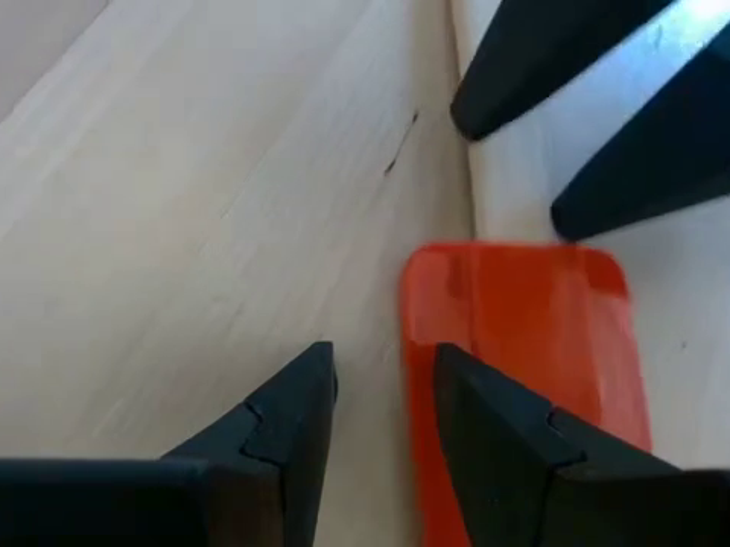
Prompt: Camera-to-surface at (561, 339) range?
Response: 11.0 centimetres.

Prompt: Estimate the camera's range to the surface at (168, 289).
Response: 9.1 centimetres.

Prompt: What distance is the surface at (587, 173) from the camera at?
Response: 11.6 centimetres.

Prompt: Please tell me the depth of the surface at (9, 104) as seen from the camera.
Response: 8.6 centimetres.

Prompt: Using depth, how far is the surface at (587, 173) from the surface at (376, 433)?
Response: 7.6 centimetres.

Prompt: Find the distance between the surface at (130, 325) and the camera.
Response: 8.8 centimetres.

